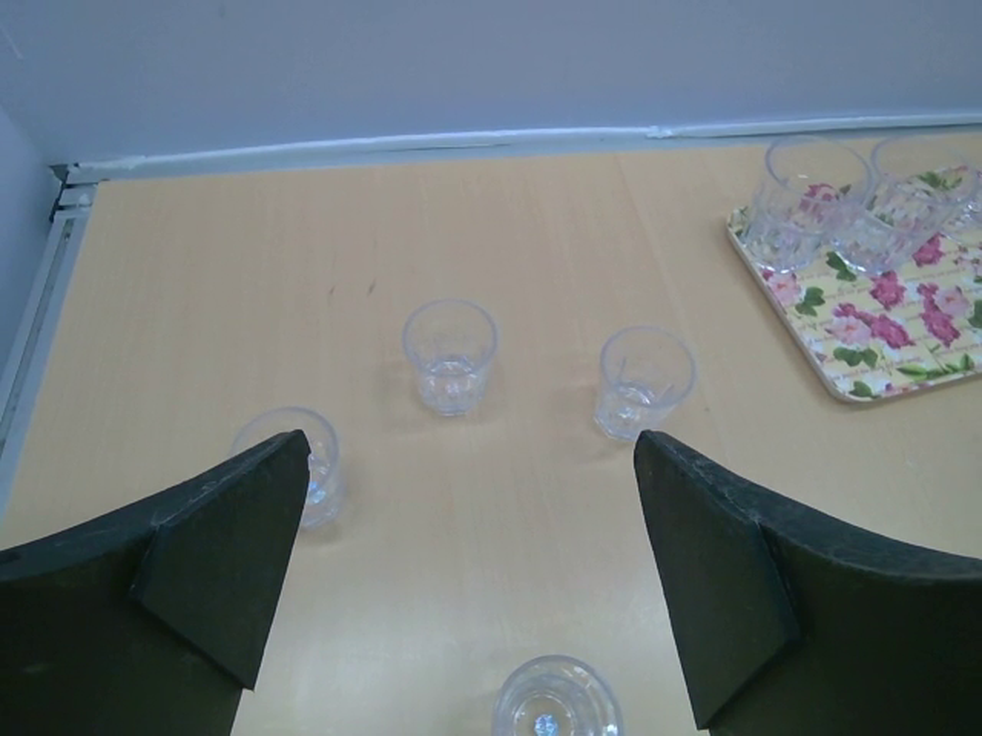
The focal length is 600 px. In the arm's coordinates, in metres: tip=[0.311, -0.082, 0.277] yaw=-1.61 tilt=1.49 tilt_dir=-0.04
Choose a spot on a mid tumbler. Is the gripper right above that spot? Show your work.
Mid tumbler: pixel (645, 384)
Spot straight below the gripper: (470, 645)
Gap right in the picture ~ 0.128 m
Gap up in the picture ~ 0.179 m
Picture right, in the arm's axes = (cos(yaw), sin(yaw)) = (cos(-1.61), sin(-1.61)) = (-0.039, -0.999)
Picture up, in the arm's axes = (-sin(yaw), cos(yaw)) = (0.999, -0.039)
Move = gap right * picture right + gap up * picture up = 0.128 * (-0.039, -0.999) + 0.179 * (0.999, -0.039) = (0.174, -0.135) m
Target = tip + move = (0.311, -0.082) + (0.174, -0.135) = (0.485, -0.217) m
Distance to move = sqrt(0.174**2 + (-0.135)**2) = 0.220 m
Lined up (within 0.02 m)? 0.220 >= 0.02, so no
